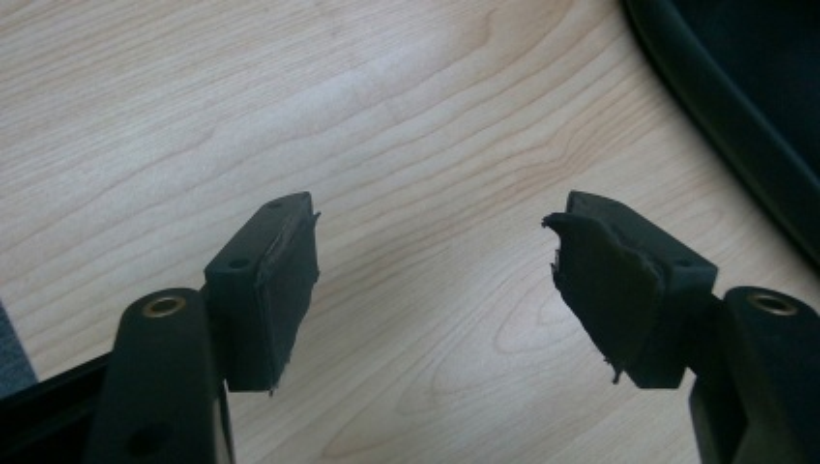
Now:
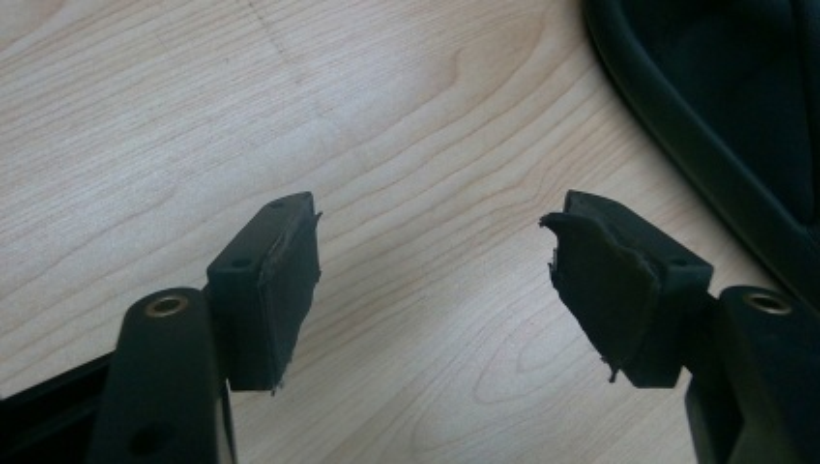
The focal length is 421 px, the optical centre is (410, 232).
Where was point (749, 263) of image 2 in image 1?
[773, 234]
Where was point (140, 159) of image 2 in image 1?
[181, 101]
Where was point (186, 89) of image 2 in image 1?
[226, 36]
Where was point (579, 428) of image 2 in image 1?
[595, 382]
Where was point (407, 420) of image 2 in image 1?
[428, 363]
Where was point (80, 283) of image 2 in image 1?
[122, 214]
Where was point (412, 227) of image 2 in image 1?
[440, 179]
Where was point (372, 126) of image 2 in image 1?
[404, 80]
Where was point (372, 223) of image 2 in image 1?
[401, 173]
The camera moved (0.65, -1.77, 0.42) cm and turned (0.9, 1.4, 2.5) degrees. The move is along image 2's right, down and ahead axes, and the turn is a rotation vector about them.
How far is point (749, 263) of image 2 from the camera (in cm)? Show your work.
Same point in image 1: (773, 234)
Lens distortion: small
Corrected for the turn = (773, 234) rotated by (-0.9, -1.4, -2.5) degrees = (755, 225)
Parallax in y = 225 - 263 = -38 px
Pixels from centre = 225 - 232 = -7 px
Depth = (focal length * move down - pixels from centre * move ahead) / parallax = (421 * (-1.77) - (-7) * 0.42) / (-38) = (-745.17 - (-2.94)) / (-38) = -742.23 / (-38) = 19.5 cm
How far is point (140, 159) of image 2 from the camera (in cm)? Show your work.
Same point in image 1: (181, 101)
Lens distortion: small
Corrected for the turn = (181, 101) rotated by (-0.9, -1.4, -2.5) degrees = (163, 117)
Parallax in y = 117 - 159 = -42 px
Pixels from centre = 117 - 232 = -115 px
Depth = (focal length * move down - pixels from centre * move ahead) / parallax = (421 * (-1.77) - (-115) * 0.42) / (-42) = (-745.17 - (-48.3)) / (-42) = -696.87 / (-42) = 16.6 cm
